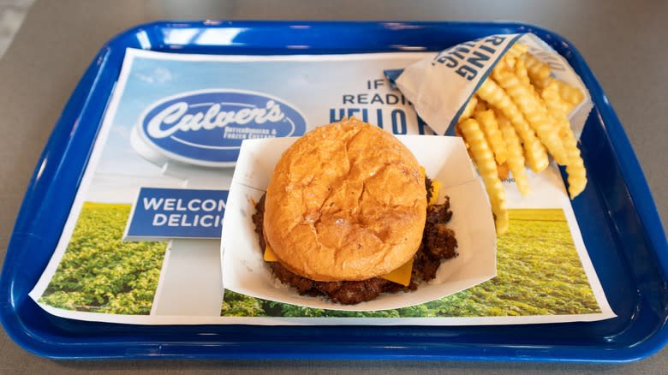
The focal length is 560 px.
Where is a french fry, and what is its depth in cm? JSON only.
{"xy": [567, 139], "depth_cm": 39.0}
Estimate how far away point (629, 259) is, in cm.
36.7
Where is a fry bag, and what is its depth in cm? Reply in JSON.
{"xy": [469, 73], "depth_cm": 41.0}
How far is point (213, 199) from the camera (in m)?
0.396
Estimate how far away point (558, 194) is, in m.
0.404
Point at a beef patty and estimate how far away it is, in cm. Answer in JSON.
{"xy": [376, 286], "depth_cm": 31.6}
